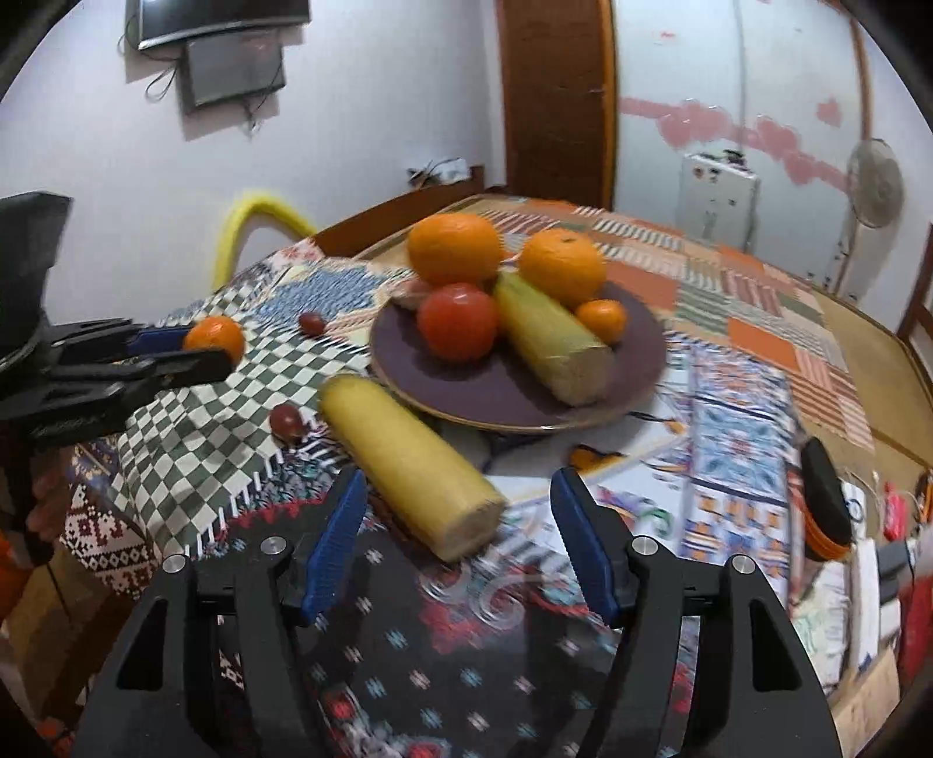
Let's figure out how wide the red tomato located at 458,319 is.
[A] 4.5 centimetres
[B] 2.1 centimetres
A
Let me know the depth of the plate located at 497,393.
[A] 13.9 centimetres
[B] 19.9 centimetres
B
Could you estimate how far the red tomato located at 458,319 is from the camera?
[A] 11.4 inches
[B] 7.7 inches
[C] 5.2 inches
B
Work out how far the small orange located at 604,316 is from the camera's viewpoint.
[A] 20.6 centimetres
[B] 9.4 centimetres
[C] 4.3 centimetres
A
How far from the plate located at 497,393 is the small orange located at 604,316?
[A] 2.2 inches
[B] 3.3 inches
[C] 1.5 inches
B
